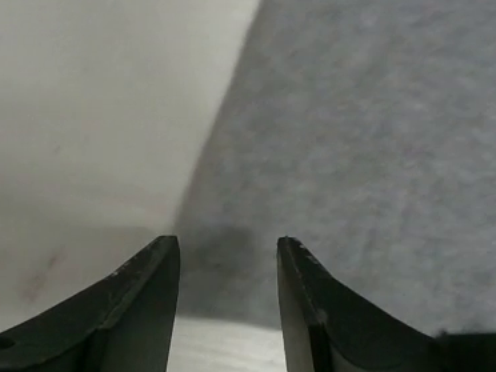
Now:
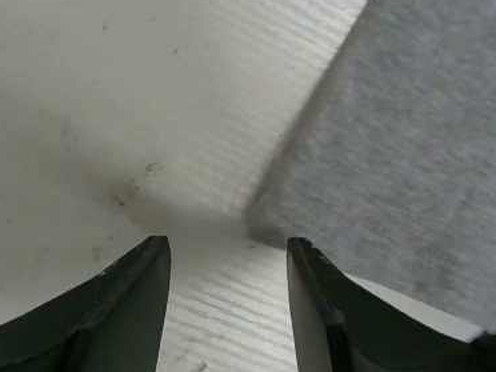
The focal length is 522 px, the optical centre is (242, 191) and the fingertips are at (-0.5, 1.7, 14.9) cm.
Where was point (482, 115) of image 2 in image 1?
[368, 159]
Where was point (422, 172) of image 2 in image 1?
[322, 218]
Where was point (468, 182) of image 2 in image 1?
[368, 224]
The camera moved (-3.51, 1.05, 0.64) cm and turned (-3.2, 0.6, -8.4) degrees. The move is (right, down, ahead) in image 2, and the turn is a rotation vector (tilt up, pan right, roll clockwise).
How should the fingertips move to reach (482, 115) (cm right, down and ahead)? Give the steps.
Match in image 1: (368, 159)
Lens distortion: small
Without the rotation = (368, 159) rotated by (3.2, -0.6, 8.4) degrees = (368, 148)
Parallax in x = 368 − 482 = -114 px
Pixels from centre = 368 − 242 = 126 px
Depth = (focal length × move right − pixels from centre × move ahead) ÷ parallax = (522 × (-3.51) − 126 × 0.64) ÷ (-114) = (-1832.22 − 80.64) ÷ (-114) = -1912.86 ÷ (-114) = 16.8 cm
Right of the camera = (x − centre x) × depth ÷ focal length = (482 − 242) × 16.8 ÷ 522 = 7.7 cm
Down from the camera = (y − centre y) × depth ÷ focal length = (115 − 191) × 16.8 ÷ 522 = -2.4 cm
From the fingertips = (right, down, depth) − fingertips = (7.7, -2.4, 16.8) − (-0.5, 1.7, 14.9) = (8.2, -4.1, 1.9) cm
Between the fingers? no
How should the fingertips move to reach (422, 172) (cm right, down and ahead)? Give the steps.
Match in image 1: (322, 218)
Lens distortion: small
Without the rotation = (322, 218) rotated by (3.2, -0.6, 8.4) degrees = (314, 200)
Parallax in x = 314 − 422 = -108 px
Pixels from centre = 314 − 242 = 72 px
Depth = (focal length × move right − pixels from centre × move ahead) ÷ parallax = (522 × (-3.51) − 72 × 0.64) ÷ (-108) = (-1832.22 − 46.08) ÷ (-108) = -1878.3 ÷ (-108) = 17.4 cm
Right of the camera = (x − centre x) × depth ÷ focal length = (422 − 242) × 17.4 ÷ 522 = 6.0 cm
Down from the camera = (y − centre y) × depth ÷ focal length = (172 − 191) × 17.4 ÷ 522 = -0.6 cm
From the fingertips = (right, down, depth) − fingertips = (6.0, -0.6, 17.4) − (-0.5, 1.7, 14.9) = (6.5, -2.3, 2.5) cm
Between the fingers? no
